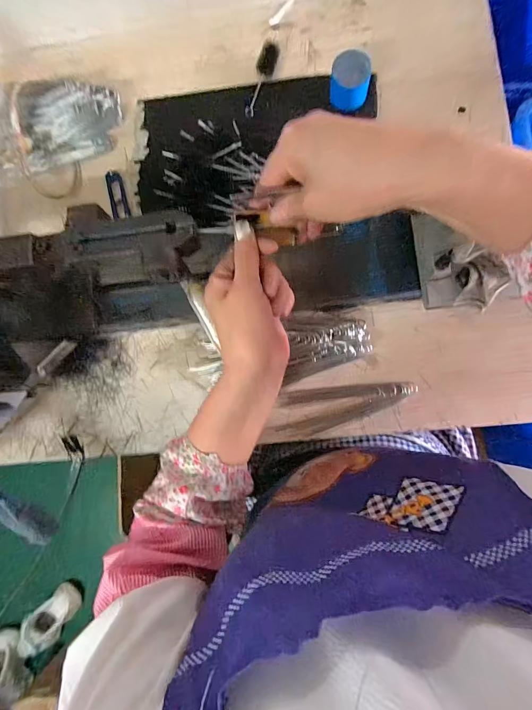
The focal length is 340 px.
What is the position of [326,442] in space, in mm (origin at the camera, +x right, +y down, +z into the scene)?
(76, 110, 420)

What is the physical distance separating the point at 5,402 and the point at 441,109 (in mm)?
633

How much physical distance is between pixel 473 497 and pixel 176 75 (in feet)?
2.00

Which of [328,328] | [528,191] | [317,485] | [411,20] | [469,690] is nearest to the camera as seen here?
[469,690]

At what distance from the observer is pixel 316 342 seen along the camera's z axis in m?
0.39

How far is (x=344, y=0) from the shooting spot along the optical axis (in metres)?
0.46

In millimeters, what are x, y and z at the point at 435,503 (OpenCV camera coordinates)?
(114, 100, 227)

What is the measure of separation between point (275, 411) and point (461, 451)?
0.24m

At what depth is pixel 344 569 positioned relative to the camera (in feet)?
0.61

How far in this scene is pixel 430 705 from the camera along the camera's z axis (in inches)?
5.07

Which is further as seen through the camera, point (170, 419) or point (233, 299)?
point (170, 419)

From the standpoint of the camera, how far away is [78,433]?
17.49 inches

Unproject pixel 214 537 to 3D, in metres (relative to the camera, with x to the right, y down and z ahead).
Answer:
(-0.045, 0.160, 0.295)

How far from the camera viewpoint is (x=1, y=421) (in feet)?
1.21

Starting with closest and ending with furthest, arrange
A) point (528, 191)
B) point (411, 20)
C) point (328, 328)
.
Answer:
point (528, 191)
point (328, 328)
point (411, 20)

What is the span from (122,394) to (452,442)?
1.429ft

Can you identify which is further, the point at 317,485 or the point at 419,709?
the point at 317,485

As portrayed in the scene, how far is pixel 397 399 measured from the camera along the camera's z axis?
41.1cm

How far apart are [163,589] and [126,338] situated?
0.30 meters

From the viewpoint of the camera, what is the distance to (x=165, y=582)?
10.18 inches

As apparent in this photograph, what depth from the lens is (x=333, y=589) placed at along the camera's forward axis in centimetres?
17.9

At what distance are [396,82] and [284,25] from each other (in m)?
0.17

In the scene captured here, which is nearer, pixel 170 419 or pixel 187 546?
pixel 187 546
